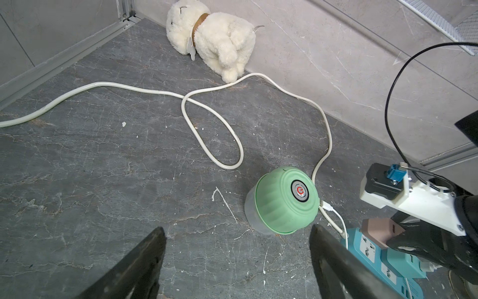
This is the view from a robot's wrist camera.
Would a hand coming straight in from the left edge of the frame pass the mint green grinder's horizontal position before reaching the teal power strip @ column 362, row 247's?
Yes

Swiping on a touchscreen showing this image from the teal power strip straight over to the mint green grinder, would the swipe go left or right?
Left

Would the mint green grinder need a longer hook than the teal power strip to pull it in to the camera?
No

